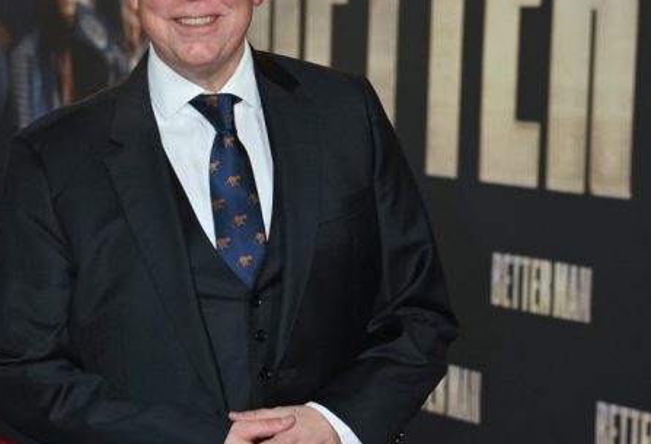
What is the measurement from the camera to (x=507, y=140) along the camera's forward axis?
386 centimetres

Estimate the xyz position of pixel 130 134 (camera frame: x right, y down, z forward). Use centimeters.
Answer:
(-24, -11, 211)

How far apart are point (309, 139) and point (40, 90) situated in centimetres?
369

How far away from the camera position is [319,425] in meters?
2.06

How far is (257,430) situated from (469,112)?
2.05 meters

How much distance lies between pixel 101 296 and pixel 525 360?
1.95 meters

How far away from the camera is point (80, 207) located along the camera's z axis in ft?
6.81

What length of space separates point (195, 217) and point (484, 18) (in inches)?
75.6

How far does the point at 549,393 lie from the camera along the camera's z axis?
3824 mm

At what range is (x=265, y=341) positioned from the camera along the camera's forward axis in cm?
210

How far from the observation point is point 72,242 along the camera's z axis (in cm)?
208

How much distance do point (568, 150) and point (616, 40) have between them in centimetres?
28

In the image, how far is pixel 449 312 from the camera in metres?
2.24

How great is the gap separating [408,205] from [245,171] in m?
0.23

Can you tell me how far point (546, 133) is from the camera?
375 centimetres

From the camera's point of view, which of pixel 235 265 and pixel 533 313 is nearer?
pixel 235 265

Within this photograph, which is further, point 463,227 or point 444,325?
point 463,227

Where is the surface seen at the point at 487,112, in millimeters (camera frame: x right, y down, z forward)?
(371, -251, 3913)

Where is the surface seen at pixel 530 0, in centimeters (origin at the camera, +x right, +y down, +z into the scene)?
(45, -49, 377)

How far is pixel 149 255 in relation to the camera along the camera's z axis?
206 centimetres

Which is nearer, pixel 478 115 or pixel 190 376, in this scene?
pixel 190 376
